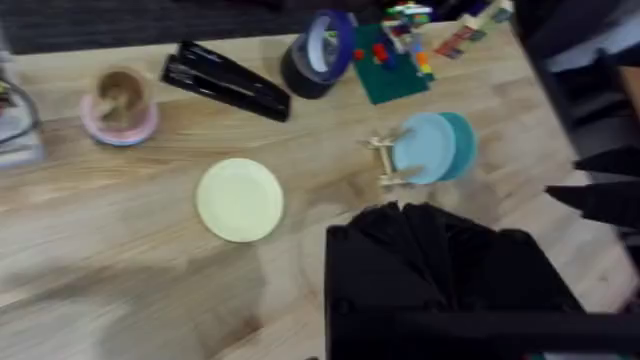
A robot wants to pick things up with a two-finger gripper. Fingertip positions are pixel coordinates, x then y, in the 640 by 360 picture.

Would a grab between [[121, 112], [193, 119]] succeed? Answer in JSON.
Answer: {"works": false, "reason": "finger_hits_object"}

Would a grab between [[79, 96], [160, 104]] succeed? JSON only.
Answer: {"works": true}

